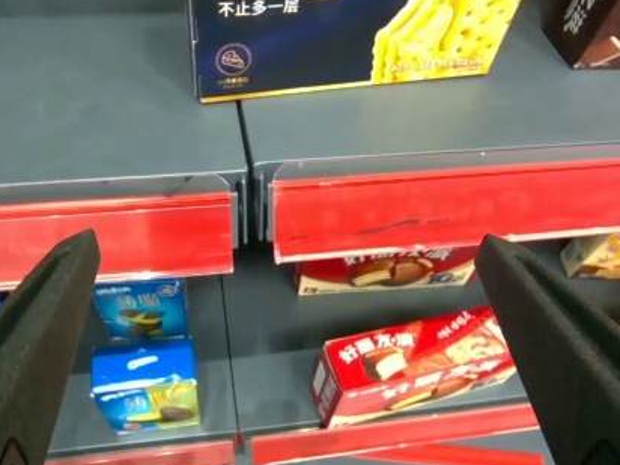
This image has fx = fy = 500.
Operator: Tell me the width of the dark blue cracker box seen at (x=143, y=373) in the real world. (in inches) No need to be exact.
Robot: That'd be about 4 in.
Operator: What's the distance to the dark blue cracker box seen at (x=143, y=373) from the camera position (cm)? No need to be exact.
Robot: Approximately 45 cm.
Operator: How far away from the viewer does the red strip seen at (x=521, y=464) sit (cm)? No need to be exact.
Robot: I'd say 60 cm.
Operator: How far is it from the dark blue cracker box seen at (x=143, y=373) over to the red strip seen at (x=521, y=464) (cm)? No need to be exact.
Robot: The distance is about 47 cm.
